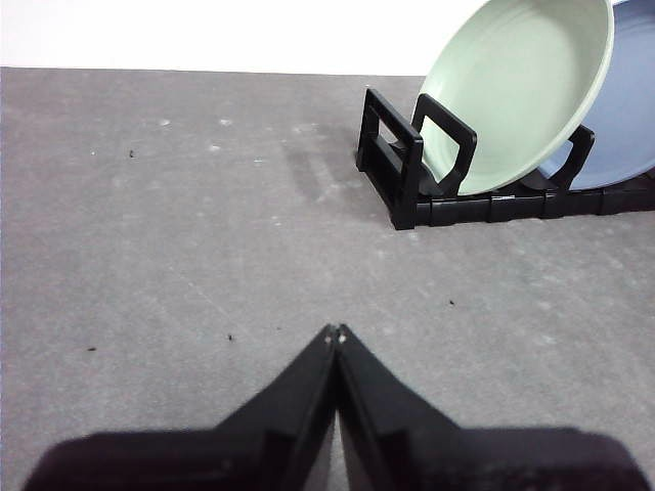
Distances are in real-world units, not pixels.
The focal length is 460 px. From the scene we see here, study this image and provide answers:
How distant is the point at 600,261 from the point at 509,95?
158 mm

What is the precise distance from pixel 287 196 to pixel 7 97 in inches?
14.25

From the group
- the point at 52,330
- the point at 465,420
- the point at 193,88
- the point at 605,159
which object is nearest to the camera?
the point at 465,420

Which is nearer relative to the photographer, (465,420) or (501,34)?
(465,420)

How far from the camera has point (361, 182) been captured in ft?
1.45

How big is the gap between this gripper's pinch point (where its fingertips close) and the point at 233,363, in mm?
138

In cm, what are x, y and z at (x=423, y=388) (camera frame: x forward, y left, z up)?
(25.3, -4.8, -7.7)

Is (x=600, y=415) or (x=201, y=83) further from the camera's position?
(x=201, y=83)

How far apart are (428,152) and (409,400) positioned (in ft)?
1.22

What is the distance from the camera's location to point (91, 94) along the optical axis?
54.9 centimetres

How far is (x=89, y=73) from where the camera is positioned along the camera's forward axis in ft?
1.99

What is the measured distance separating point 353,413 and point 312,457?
0.01 m

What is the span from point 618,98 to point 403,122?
22.5 centimetres

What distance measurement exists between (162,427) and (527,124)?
33.7 centimetres

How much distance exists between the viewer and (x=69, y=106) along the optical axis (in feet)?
1.68

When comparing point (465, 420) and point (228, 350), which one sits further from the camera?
point (228, 350)

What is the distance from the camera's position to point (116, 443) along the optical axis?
0.06 meters

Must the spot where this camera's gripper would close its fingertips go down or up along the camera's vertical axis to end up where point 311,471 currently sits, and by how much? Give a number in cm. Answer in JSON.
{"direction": "down", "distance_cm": 1.7}

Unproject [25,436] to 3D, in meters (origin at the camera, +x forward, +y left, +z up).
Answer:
(0.210, 0.140, -0.086)

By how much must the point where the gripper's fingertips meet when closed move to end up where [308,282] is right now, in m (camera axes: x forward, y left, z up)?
(0.183, 0.018, 0.002)

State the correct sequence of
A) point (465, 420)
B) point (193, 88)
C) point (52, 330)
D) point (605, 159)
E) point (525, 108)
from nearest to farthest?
point (465, 420), point (52, 330), point (525, 108), point (605, 159), point (193, 88)

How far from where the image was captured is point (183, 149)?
457 millimetres

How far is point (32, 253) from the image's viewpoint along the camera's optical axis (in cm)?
31.0

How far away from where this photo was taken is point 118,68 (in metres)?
0.64

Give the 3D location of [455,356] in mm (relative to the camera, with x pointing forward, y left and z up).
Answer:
(274, -71, -65)

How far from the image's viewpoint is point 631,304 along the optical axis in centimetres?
32.9

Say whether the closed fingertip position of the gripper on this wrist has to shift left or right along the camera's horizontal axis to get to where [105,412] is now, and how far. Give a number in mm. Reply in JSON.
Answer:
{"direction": "left", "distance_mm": 109}
